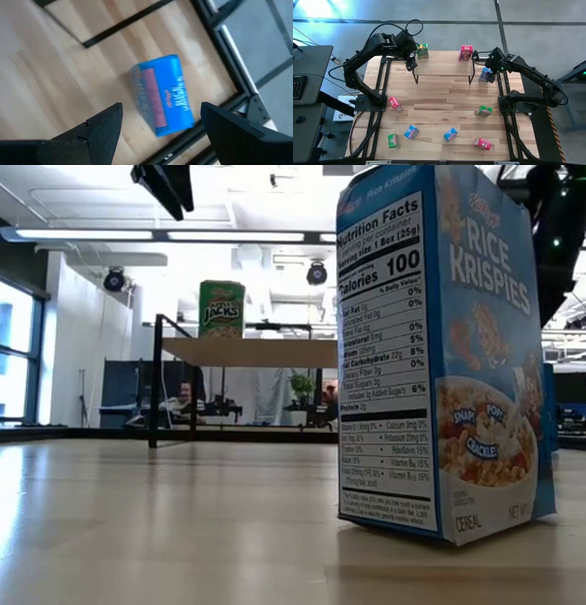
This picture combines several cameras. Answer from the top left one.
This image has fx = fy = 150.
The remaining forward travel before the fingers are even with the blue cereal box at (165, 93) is 2.6 cm.
